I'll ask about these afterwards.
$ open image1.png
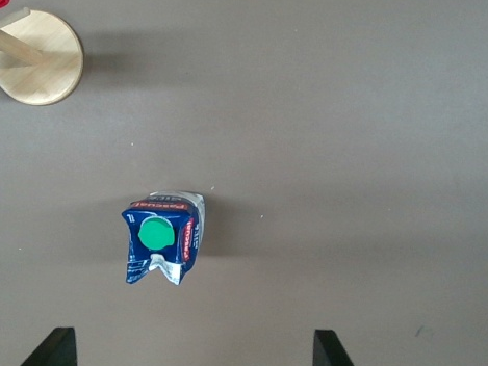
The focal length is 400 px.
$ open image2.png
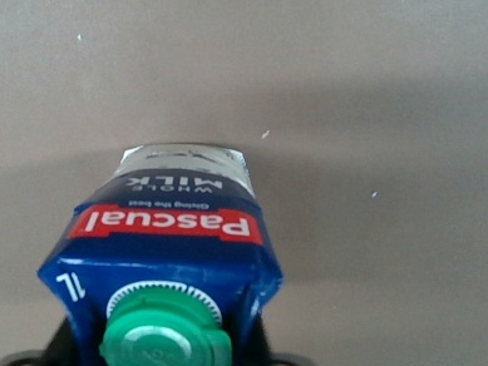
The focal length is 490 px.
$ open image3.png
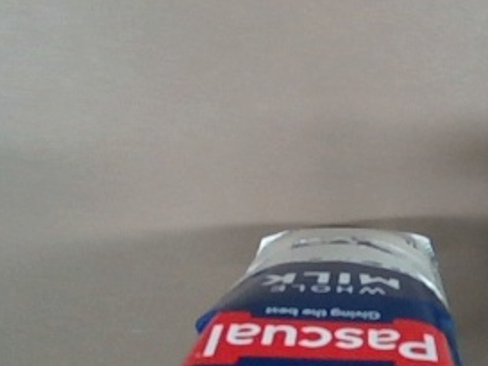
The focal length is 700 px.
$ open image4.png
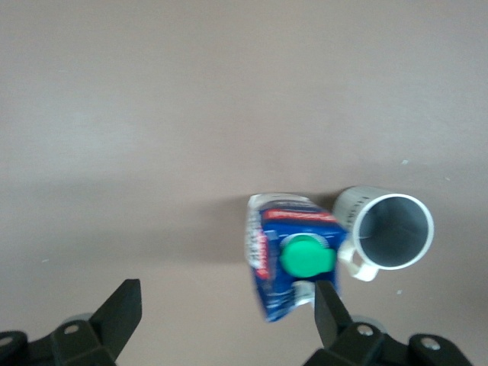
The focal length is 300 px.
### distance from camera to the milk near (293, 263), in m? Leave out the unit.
0.216

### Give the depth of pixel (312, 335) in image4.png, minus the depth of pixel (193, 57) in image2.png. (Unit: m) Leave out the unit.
0.130

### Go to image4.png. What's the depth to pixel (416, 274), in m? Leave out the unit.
0.414

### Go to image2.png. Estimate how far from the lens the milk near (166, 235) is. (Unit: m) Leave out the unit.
0.139

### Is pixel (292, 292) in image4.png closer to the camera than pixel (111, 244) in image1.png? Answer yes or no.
yes

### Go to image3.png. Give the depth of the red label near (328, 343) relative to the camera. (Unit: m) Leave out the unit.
0.146

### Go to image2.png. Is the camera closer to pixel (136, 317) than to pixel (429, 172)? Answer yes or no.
yes

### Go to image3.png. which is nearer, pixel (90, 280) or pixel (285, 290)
pixel (285, 290)

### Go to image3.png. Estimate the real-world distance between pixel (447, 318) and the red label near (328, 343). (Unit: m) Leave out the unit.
0.040

